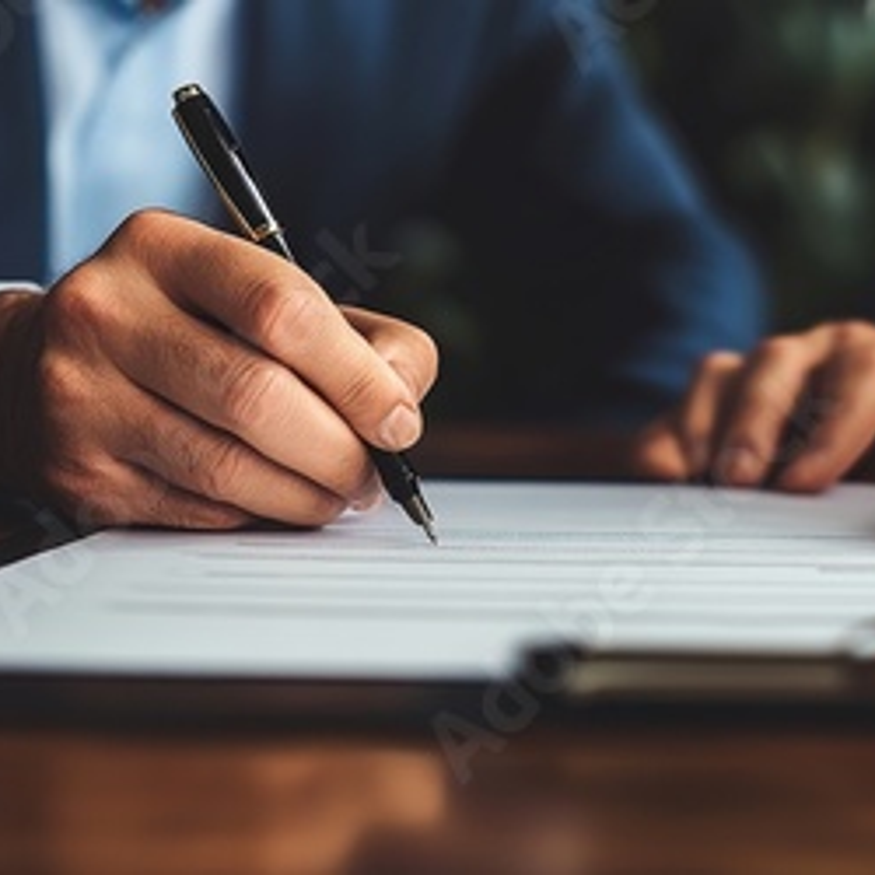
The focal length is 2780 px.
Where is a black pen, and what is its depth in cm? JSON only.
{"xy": [274, 239], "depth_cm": 64.9}
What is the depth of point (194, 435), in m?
0.633
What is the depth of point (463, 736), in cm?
45.7
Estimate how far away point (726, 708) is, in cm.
46.6
